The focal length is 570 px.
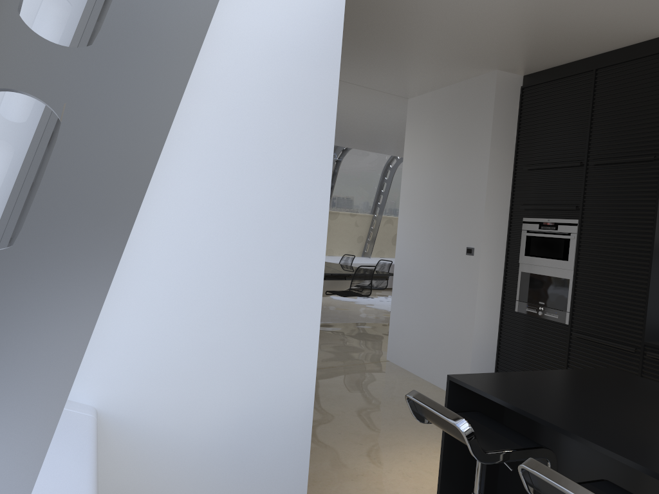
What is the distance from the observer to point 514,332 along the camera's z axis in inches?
194

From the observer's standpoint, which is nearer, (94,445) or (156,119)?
(156,119)

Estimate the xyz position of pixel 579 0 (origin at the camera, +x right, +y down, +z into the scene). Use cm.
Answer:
(147, -145, 336)

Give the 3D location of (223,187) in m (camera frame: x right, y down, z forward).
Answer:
(-0.47, -0.26, 2.54)

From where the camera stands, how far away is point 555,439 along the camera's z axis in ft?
7.73

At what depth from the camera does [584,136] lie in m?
4.37

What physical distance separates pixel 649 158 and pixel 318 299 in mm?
2590

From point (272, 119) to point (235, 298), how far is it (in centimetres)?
83

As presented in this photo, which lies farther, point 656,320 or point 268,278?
point 656,320

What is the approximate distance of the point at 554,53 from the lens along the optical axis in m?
4.34

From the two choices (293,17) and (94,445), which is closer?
(94,445)

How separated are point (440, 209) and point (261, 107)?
10.9 ft

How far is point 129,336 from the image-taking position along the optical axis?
2431mm

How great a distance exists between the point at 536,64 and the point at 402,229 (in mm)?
2238

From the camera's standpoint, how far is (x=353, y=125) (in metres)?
8.20

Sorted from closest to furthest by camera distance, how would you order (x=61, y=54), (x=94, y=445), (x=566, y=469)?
(x=61, y=54)
(x=94, y=445)
(x=566, y=469)

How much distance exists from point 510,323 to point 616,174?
1560 mm

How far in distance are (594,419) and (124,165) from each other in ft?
6.22

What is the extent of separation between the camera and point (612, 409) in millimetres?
2188

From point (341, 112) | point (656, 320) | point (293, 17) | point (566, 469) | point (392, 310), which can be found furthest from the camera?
point (341, 112)

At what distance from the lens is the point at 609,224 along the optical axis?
13.5 feet

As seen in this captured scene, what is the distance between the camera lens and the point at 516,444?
2.06m

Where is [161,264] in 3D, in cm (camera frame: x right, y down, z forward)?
(-72, 8, 246)
